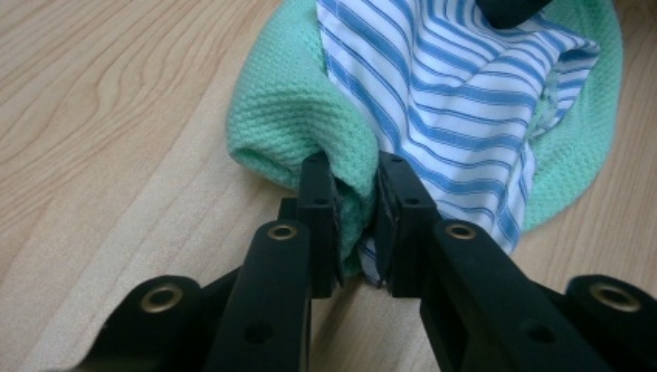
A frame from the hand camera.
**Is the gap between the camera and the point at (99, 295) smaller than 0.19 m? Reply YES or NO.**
YES

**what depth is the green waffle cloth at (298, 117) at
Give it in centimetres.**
9.4 cm

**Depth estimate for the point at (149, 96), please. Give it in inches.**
4.9 in

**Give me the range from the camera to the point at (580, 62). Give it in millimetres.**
140 mm

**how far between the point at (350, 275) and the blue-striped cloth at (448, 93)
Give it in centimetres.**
7.5 cm

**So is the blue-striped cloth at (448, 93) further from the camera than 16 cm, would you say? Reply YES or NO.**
NO

